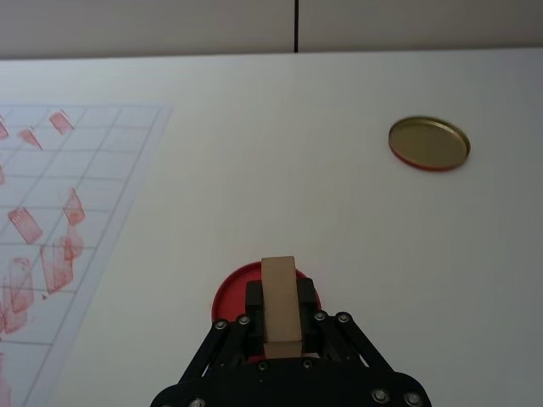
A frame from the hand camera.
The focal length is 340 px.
ok so the spot at pixel <467, 320> and the stamp at <279, 308>, which one is further away from the camera in this shot
The spot at pixel <467, 320>

How much further away from here is the spot at pixel <153, 66> than the spot at pixel <116, 389>?
~19.2 centimeters

Say the depth of the flat round red disc at <230, 297>.
~20.6 centimeters

For this image, determine the depth of the spot at pixel <69, 305>.
~21.3 centimeters

Could you check which is nearer to the camera, the round gold-coloured lid at <428, 142> or the spot at pixel <170, 333>?
The spot at pixel <170, 333>

Which is further into the scene, the spot at pixel <353, 125> or the spot at pixel <421, 192>?
The spot at pixel <353, 125>

